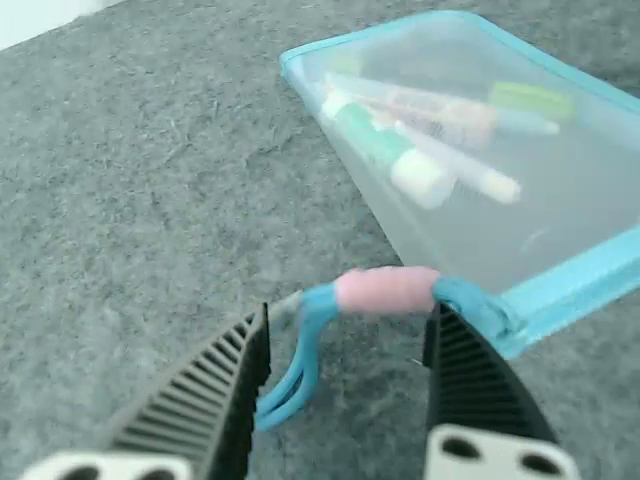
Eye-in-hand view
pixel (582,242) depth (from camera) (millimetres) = 198
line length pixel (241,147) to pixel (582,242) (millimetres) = 187
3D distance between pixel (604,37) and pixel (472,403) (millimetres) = 282
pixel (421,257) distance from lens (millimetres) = 207
